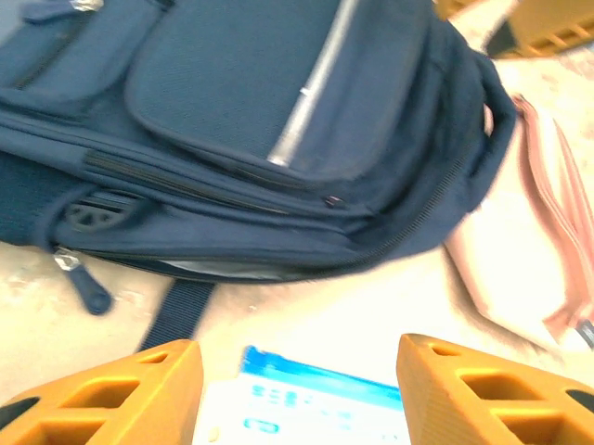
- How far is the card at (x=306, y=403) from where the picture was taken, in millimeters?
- Approximately 196 mm.
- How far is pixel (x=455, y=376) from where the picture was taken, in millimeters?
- Approximately 69 mm.
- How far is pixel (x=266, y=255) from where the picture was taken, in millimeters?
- Approximately 185 mm.
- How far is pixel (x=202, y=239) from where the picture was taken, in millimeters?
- Approximately 183 mm.
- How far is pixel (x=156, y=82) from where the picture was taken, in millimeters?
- Approximately 205 mm.
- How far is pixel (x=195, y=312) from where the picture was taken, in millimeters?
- Approximately 205 mm.
